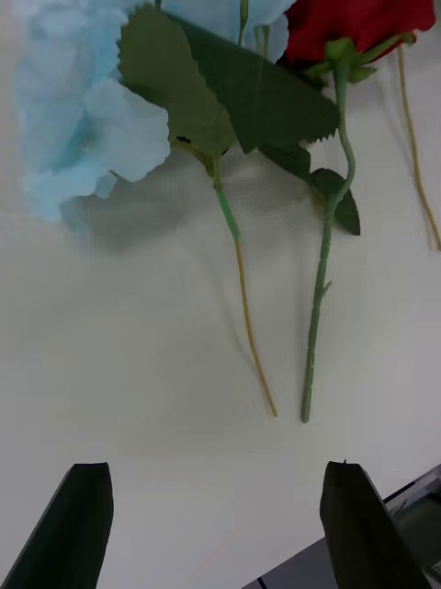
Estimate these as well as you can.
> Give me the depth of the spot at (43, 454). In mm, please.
Approximately 232 mm.
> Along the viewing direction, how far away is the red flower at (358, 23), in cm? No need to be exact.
It's about 18 cm away.
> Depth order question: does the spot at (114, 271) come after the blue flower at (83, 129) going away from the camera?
yes
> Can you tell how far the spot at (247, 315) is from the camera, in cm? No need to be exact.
Looks like 26 cm.
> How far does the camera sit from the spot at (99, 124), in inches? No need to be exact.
Its depth is about 6 in.
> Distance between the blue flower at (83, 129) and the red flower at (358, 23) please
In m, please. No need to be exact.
0.15 m
